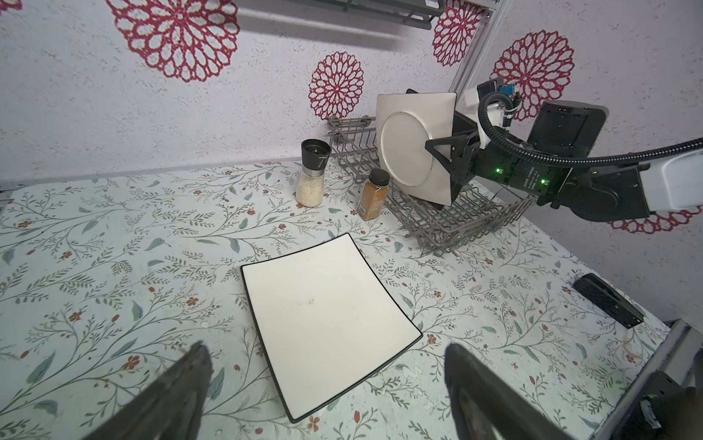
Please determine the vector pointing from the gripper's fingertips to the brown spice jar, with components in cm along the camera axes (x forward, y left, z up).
(42.5, -9.3, 10.0)
